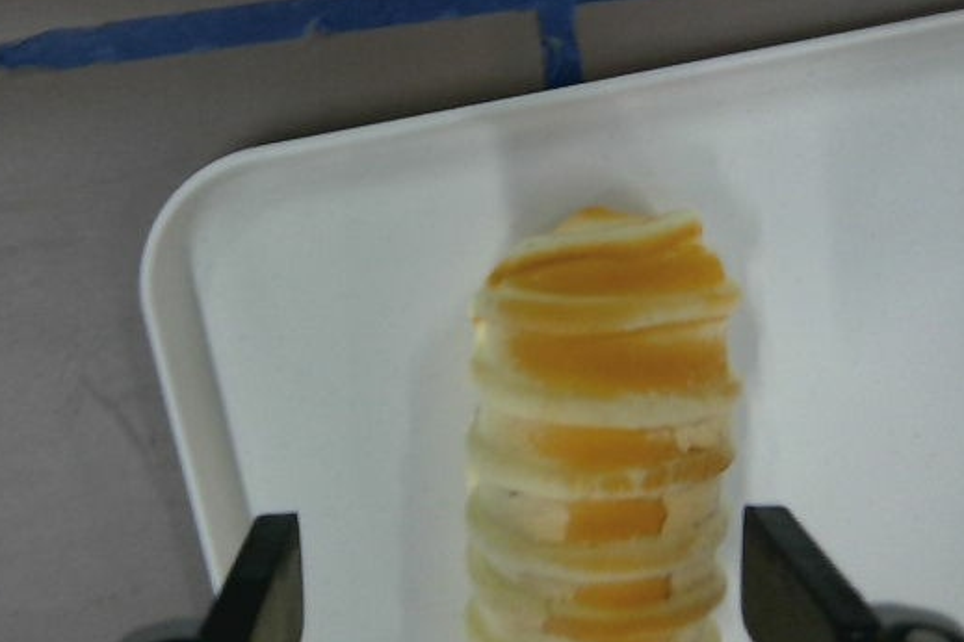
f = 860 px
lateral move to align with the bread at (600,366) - Right 2.1 centimetres
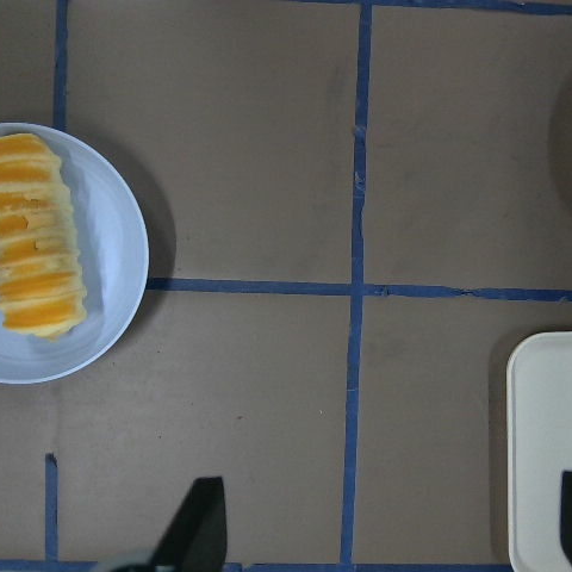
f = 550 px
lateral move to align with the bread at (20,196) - Left 25.4 centimetres
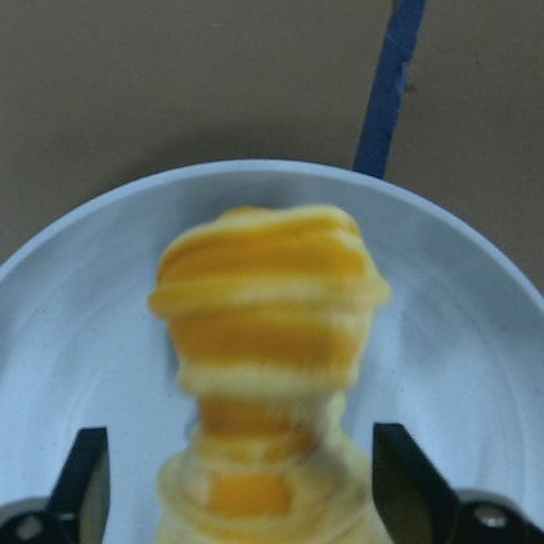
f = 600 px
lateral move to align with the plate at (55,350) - Left 5.5 centimetres
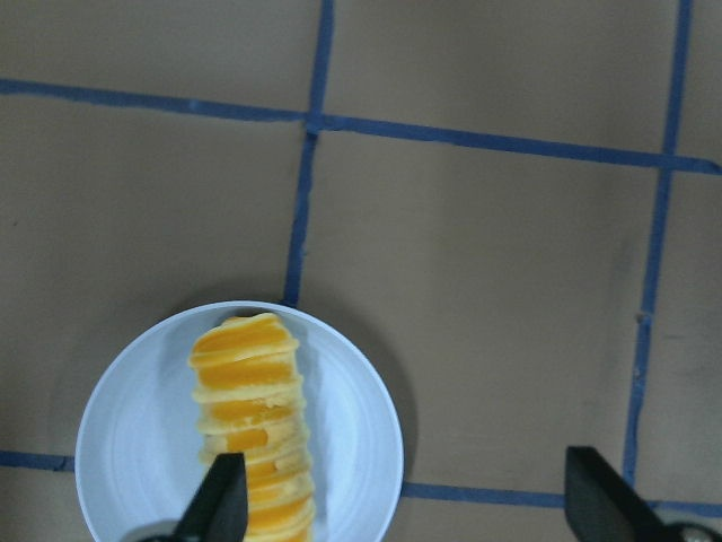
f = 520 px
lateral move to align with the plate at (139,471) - Left 16.2 centimetres
